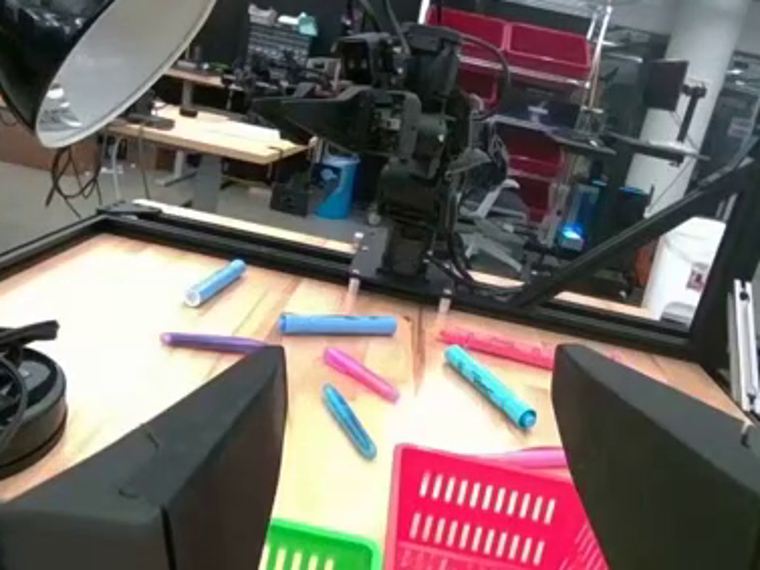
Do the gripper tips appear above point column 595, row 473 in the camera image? Yes.
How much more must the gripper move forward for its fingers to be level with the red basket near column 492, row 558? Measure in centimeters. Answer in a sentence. Depth-wise, along the approach, the red basket near column 492, row 558 lies in front of the fingers by 18.8 centimeters.
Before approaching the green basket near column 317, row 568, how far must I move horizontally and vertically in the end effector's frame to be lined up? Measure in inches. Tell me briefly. Shift 1.2 inches left and 6.4 inches down.
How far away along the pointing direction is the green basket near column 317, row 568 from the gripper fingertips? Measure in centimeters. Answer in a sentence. The approach depth from the fingertips to the green basket near column 317, row 568 is about 12.2 centimeters.
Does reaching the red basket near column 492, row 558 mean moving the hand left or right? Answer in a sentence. The red basket near column 492, row 558 lies to the gripper's right.
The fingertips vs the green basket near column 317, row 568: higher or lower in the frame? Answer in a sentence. In the frame, the fingertips appear higher than the green basket near column 317, row 568.
